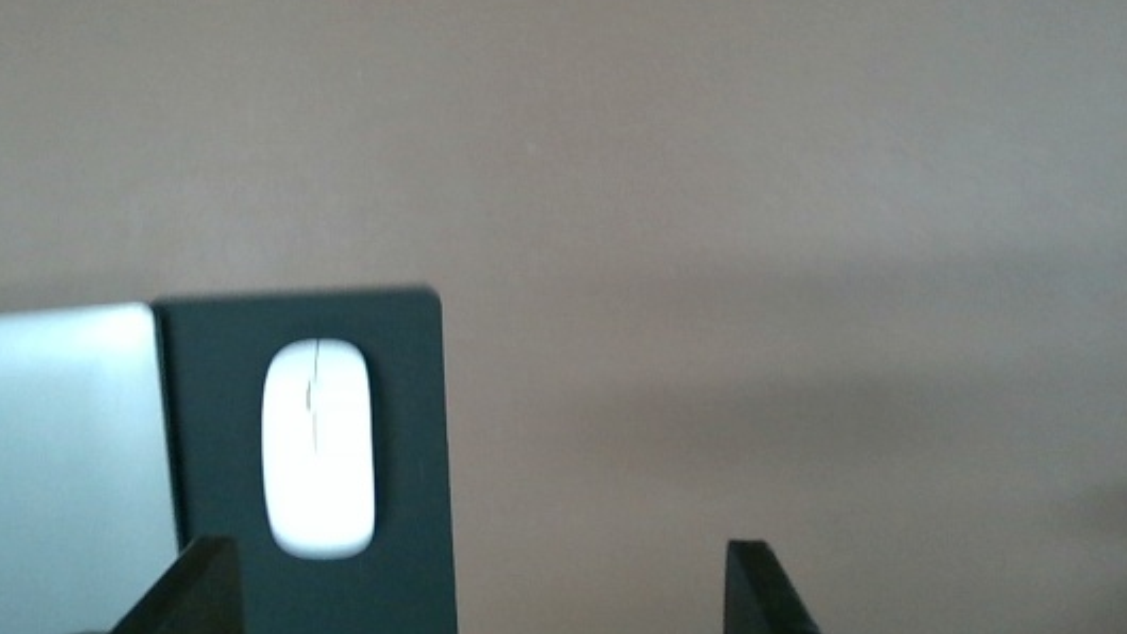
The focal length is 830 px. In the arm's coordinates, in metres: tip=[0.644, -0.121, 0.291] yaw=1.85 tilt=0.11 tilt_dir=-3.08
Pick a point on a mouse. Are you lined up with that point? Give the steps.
Mouse: at (317, 445)
Where the gripper would land: (505, 392)
Offset right in the picture ≈ -0.102 m
Offset up in the picture ≈ -0.026 m
Picture right, in the arm's axes = (cos(yaw), sin(yaw)) = (cos(1.85), sin(1.85)) = (-0.276, 0.961)
Picture up, in the arm's axes = (-sin(yaw), cos(yaw)) = (-0.961, -0.276)
Move = offset right * picture right + offset up * picture up = -0.102 * (-0.276, 0.961) + (-0.026) * (-0.961, -0.276) = (0.053, -0.091) m
New position = tip + move = (0.644, -0.121) + (0.053, -0.091) = (0.697, -0.212) m
Distance to move = sqrt(0.053^2 + (-0.091)^2) = 0.105 m
Lined up (within 0.02 m)? 0.105 >= 0.02, so no
